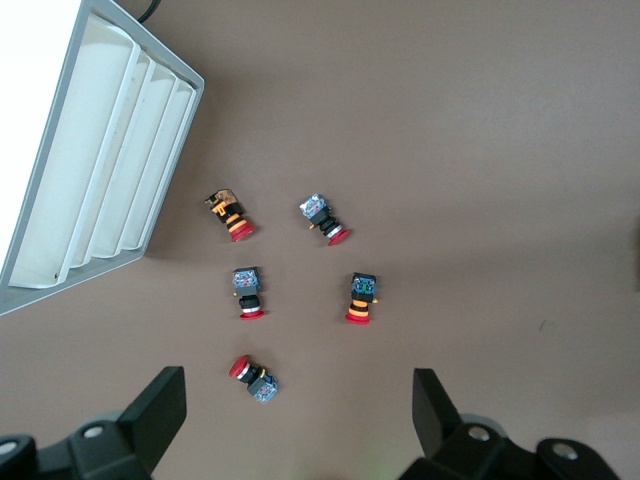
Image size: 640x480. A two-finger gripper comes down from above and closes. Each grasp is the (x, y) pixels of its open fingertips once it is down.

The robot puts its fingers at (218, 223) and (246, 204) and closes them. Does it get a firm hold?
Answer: Yes

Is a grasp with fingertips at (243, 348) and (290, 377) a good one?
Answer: No

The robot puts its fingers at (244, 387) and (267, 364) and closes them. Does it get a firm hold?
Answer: Yes

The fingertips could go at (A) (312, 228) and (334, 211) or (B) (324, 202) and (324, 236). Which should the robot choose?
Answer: A

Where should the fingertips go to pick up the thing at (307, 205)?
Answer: [[310, 230], [337, 208]]

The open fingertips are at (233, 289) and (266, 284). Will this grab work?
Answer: Yes

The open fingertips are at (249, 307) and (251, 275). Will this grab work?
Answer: No

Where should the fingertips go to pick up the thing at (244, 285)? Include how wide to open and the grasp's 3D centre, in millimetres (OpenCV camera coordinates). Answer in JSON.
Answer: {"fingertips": [[234, 293], [266, 290]], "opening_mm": 51, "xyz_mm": [-113, 74, 604]}

